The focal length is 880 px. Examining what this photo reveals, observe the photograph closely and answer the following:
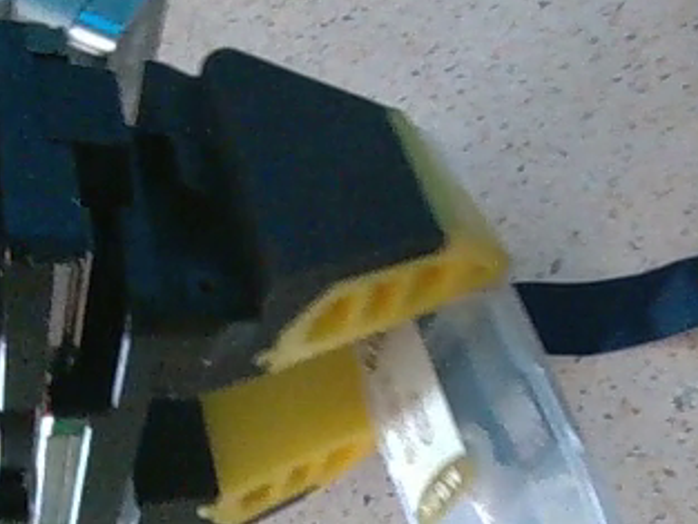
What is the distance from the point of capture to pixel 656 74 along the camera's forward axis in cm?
29.6

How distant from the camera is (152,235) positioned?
0.133m

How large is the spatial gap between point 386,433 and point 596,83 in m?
0.176

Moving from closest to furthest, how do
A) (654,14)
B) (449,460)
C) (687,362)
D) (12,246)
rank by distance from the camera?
1. (12,246)
2. (449,460)
3. (687,362)
4. (654,14)

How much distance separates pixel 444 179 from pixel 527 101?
17.5cm

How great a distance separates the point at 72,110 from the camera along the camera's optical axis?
0.444 ft

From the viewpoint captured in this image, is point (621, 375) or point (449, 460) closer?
point (449, 460)

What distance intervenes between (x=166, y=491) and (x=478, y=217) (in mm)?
81

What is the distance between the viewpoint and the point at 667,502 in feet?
0.806

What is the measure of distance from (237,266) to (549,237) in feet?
0.610

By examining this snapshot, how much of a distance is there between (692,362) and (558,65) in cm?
12.3

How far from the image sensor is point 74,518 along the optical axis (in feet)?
0.505

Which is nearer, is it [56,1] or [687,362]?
[56,1]

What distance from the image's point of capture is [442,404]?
0.170m

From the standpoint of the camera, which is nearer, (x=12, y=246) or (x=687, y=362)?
(x=12, y=246)

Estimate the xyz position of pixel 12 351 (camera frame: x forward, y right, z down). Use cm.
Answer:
(12.3, -4.6, 1.3)

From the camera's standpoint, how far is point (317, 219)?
139 mm

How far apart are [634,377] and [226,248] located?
0.171 metres

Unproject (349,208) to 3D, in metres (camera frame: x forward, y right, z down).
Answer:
(0.145, 0.000, -0.008)

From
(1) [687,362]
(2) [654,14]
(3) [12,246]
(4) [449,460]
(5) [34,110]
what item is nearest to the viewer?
(3) [12,246]

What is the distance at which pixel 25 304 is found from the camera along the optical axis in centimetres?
11.7

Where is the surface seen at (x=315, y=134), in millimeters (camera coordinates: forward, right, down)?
(155, -6, -22)

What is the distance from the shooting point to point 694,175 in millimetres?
276
